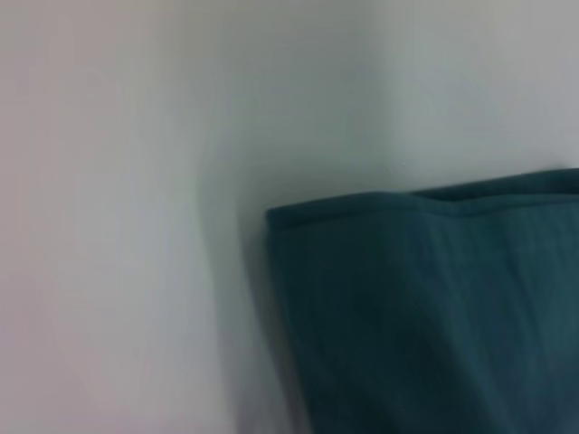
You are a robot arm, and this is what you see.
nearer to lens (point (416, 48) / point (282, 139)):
point (282, 139)
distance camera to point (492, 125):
310 millimeters
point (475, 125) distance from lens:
301 millimeters
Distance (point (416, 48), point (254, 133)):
118 millimeters
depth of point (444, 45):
299 millimeters
